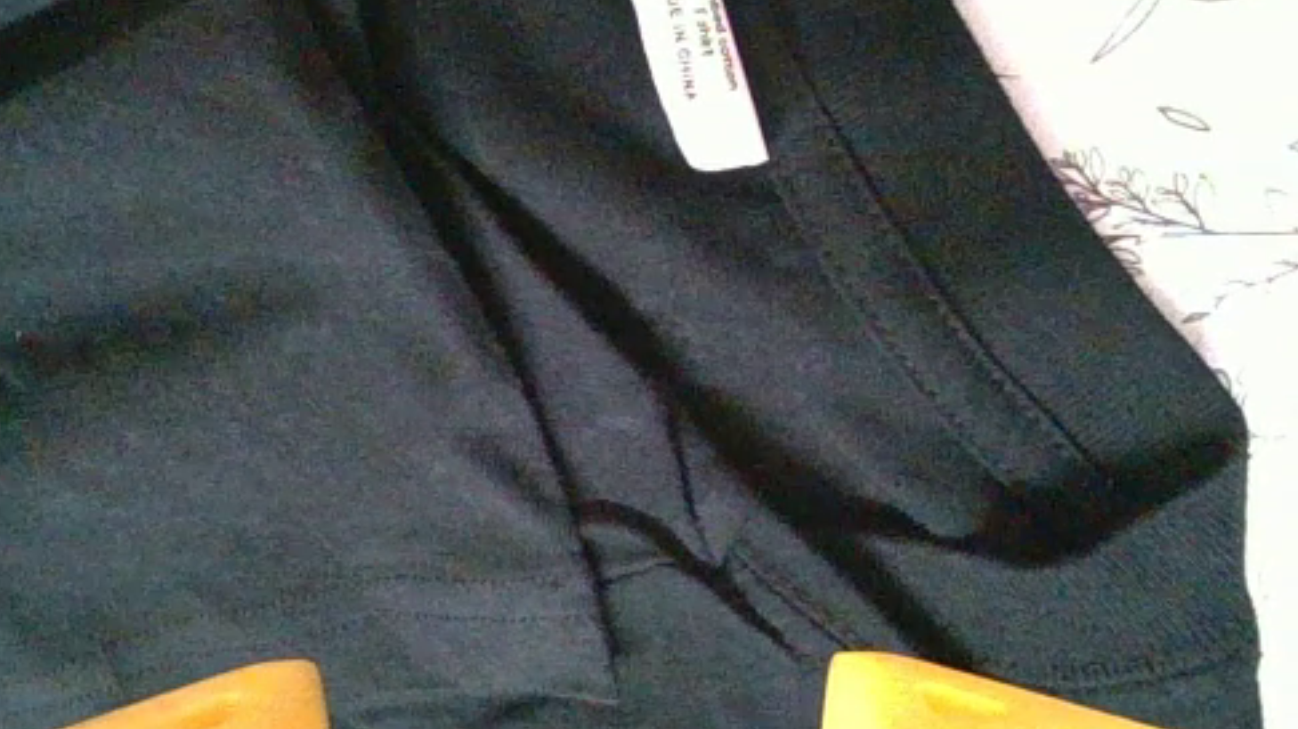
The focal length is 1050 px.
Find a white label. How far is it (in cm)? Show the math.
Location: (682, 38)
Endpoints: (644, 54), (730, 26)
Size in pixels = sqrt((730 - 644)**2 + (54 - 26)**2) = 90 px
Physical size ~ 1.1 cm
Distance from the camera = focal length * physical size / size in pixels = 1050 * 1.1 / 90 = 12.8 cm
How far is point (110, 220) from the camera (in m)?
0.165
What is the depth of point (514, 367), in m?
0.160
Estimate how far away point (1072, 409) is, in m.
0.130
